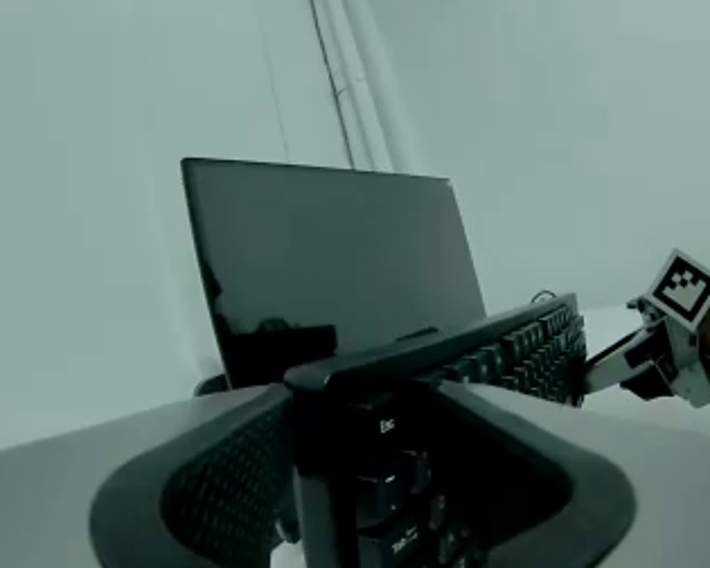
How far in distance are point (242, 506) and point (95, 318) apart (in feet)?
1.33

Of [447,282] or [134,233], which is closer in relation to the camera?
[134,233]

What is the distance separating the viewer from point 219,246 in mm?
284

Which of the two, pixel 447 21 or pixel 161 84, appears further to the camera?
pixel 447 21

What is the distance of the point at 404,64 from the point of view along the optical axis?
105.7 cm

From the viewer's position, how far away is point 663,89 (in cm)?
68.3

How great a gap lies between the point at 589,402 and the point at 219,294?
613mm

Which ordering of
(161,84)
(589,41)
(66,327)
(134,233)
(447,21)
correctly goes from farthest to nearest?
(447,21) > (589,41) > (161,84) > (134,233) > (66,327)

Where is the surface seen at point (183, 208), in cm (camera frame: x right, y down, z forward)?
(-26.7, -11.0, 48.9)

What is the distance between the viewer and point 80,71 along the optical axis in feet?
1.15

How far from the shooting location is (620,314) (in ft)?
2.77

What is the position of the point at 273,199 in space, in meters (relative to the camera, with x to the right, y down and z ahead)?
(-0.084, -0.085, 0.337)

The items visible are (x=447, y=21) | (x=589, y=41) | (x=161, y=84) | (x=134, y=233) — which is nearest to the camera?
(x=134, y=233)

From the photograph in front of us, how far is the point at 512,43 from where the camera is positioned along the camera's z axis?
0.86 meters

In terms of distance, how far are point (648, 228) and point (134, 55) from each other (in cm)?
132.4

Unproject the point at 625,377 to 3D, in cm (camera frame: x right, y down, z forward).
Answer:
(29.3, 11.5, 32.1)

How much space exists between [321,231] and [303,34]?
30.32 inches

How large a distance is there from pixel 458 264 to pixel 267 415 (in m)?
0.63

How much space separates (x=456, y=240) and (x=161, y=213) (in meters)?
0.55

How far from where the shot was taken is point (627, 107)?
2.481ft

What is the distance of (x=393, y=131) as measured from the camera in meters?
1.00

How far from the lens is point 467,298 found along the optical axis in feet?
2.25

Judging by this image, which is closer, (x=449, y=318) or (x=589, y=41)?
(x=449, y=318)
